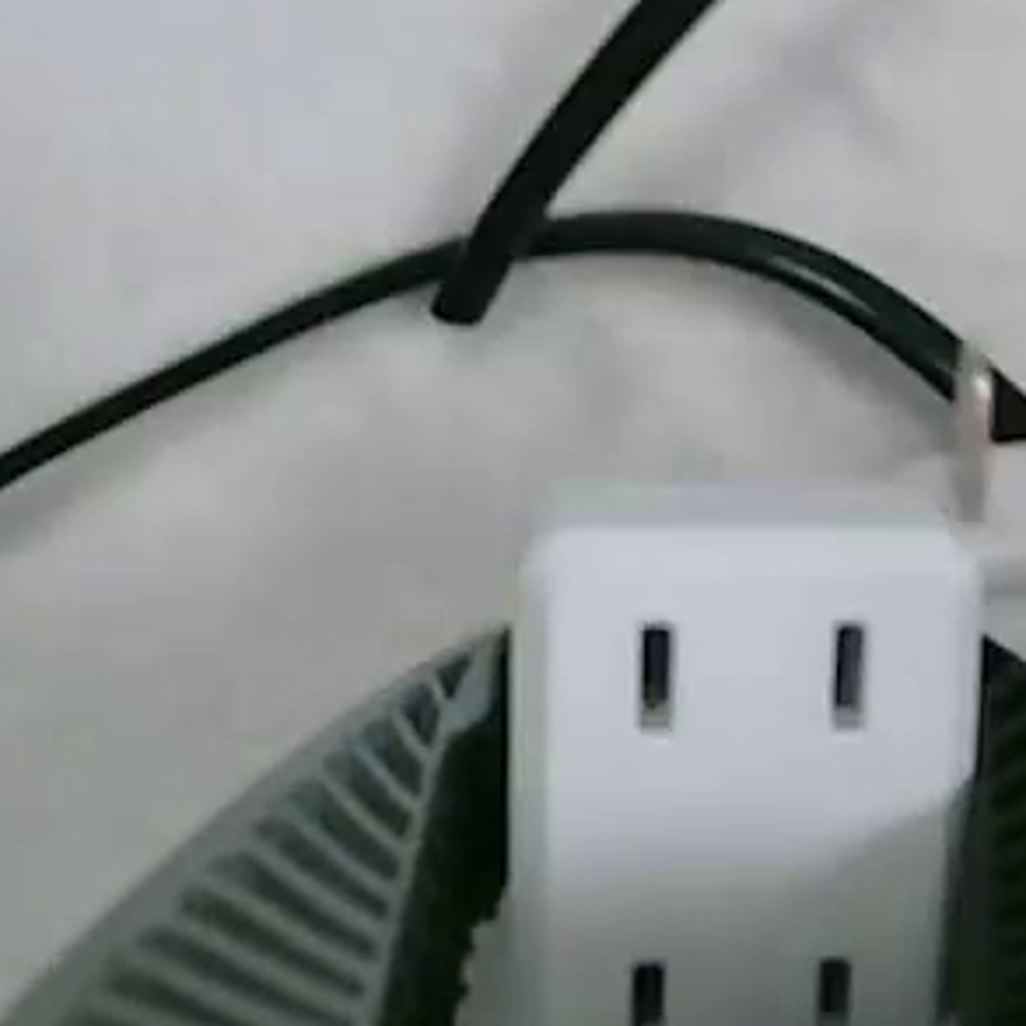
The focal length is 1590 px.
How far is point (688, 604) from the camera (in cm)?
9.9
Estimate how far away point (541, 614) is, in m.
0.10
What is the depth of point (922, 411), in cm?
12.6
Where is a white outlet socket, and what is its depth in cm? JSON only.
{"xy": [744, 674], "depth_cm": 9.9}
